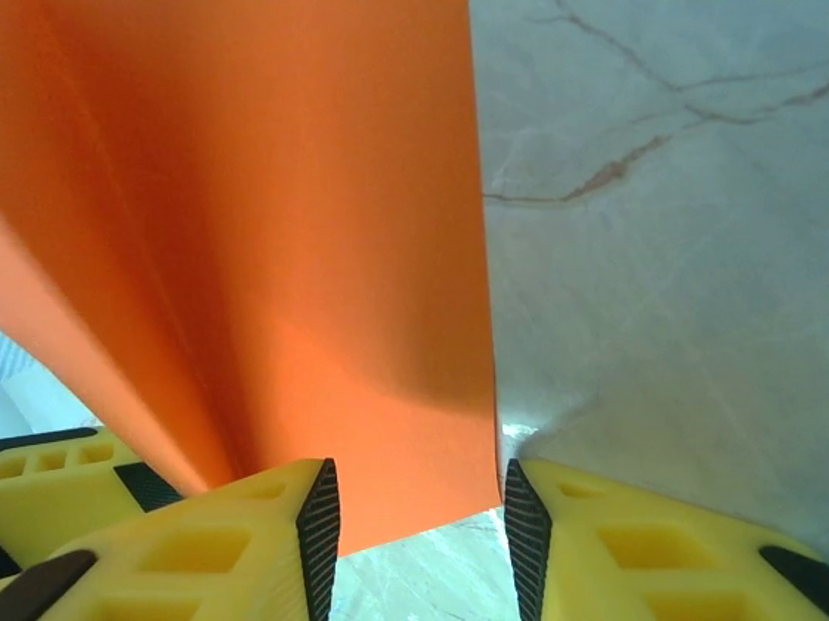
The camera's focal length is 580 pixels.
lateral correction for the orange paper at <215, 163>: 0.03m to the left.
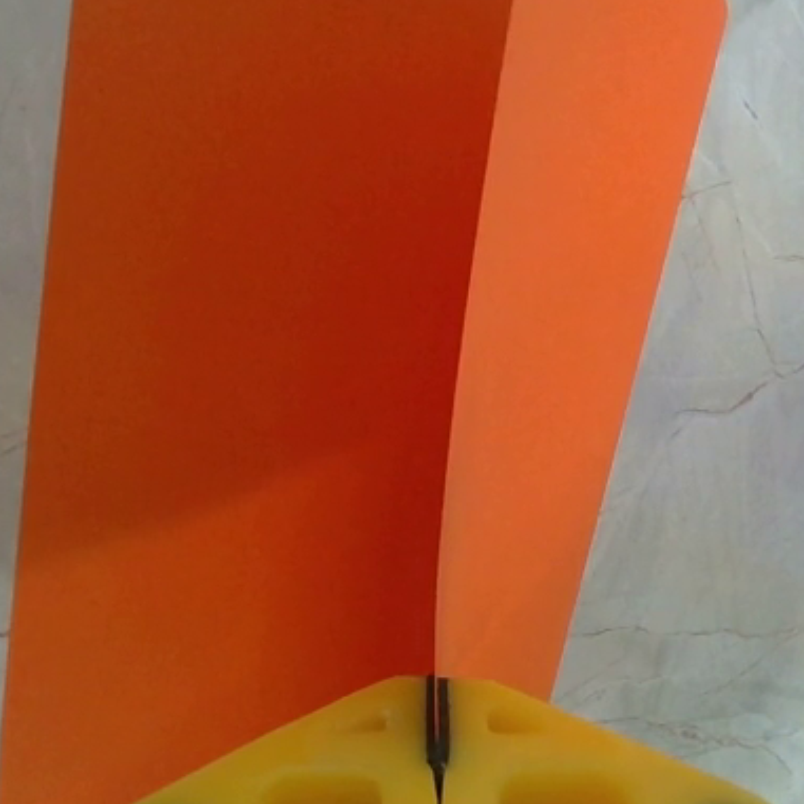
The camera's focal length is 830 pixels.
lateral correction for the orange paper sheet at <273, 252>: 0.02m to the left.
